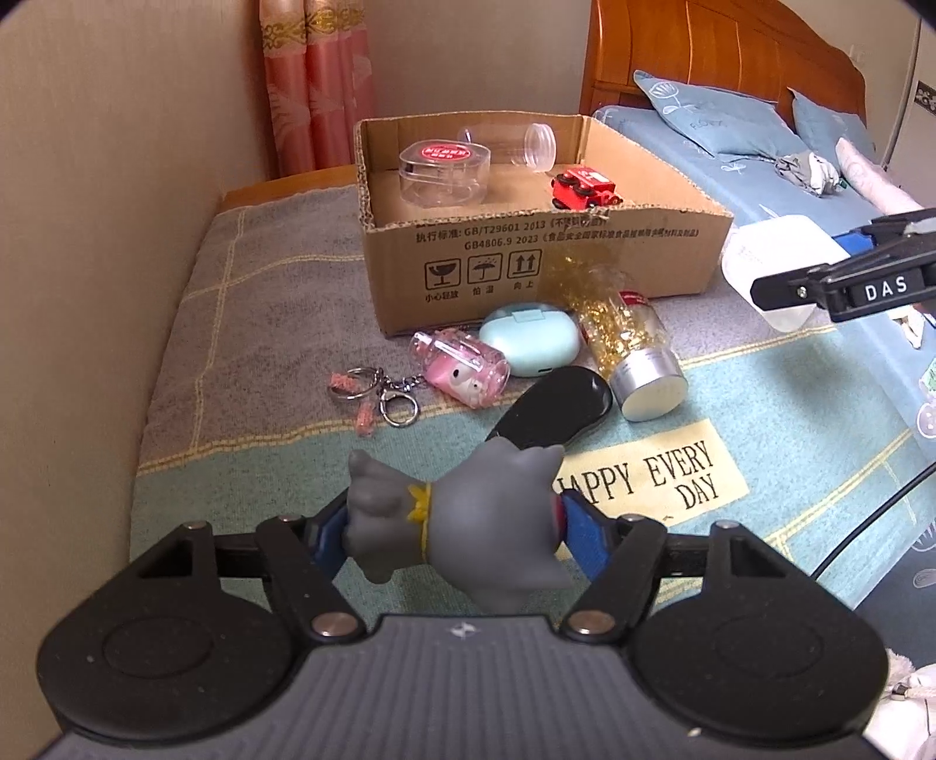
Operator: Which has less clearance from the photo's bottom edge, the pink keychain charm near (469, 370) or the gray cat toy?
Robot: the gray cat toy
Operator: Would a camera move just long enough to touch the red toy train be too short to touch the gray cat toy?
Robot: no
